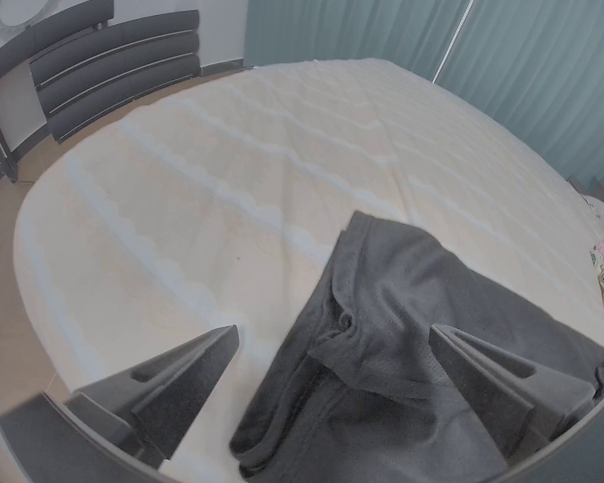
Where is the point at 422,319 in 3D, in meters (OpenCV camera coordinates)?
(0.077, 0.052, 0.118)

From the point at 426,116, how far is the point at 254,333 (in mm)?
530

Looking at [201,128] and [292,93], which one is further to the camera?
[292,93]

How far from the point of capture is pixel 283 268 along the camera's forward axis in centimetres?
14.1

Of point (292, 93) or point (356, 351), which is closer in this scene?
point (356, 351)

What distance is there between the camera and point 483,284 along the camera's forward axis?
0.140 m

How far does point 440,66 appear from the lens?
87.8 cm

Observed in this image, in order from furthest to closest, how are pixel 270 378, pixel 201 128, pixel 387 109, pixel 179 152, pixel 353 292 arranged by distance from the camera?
pixel 387 109 > pixel 201 128 > pixel 179 152 > pixel 353 292 > pixel 270 378

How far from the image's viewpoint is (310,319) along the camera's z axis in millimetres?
123

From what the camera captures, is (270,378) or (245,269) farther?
(245,269)

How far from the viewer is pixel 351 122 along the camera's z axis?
279 mm

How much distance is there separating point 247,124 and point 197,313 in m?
0.218

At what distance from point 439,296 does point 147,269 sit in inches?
8.03

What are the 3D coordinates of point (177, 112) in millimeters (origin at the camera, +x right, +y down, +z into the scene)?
(-165, -160, 223)

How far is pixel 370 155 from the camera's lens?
0.767 feet

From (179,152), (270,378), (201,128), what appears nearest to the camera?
(270,378)

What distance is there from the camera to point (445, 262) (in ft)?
0.479

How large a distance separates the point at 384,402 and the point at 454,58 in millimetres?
1655

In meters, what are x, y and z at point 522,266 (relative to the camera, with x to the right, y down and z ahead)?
(0.273, 0.037, 0.173)

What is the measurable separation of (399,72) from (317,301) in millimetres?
1061

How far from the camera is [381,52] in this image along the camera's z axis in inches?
40.54

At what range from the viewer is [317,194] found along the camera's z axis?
0.183m

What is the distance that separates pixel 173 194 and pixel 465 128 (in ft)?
2.167
